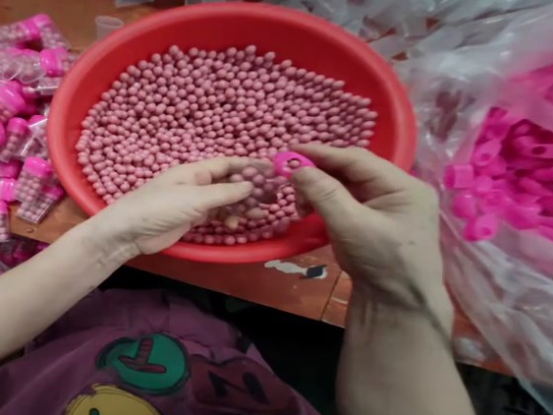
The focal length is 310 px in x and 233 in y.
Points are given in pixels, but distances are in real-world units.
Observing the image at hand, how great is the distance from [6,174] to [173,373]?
34.0 centimetres

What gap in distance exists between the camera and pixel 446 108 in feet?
1.721

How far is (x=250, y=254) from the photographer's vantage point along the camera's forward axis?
0.947 ft

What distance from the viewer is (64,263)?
19.0 cm

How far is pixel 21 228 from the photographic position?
301 mm

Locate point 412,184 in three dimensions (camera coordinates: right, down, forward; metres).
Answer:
(0.074, -0.017, 0.255)

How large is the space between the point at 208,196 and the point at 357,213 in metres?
0.092

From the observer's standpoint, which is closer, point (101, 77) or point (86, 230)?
point (86, 230)

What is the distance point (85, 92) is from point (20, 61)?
4.90 inches

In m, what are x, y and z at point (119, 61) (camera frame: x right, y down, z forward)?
(-0.147, -0.200, 0.304)

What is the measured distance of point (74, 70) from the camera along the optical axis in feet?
0.866

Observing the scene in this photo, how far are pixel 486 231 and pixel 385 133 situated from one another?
0.186 meters

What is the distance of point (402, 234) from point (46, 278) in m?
0.239

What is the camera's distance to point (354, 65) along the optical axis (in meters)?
0.384

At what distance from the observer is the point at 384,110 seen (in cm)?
38.3

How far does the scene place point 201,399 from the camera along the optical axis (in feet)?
0.713

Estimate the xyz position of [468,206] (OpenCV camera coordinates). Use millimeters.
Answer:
(184, 3, 471)

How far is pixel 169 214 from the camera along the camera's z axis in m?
0.206

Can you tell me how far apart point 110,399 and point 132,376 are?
3.2 cm
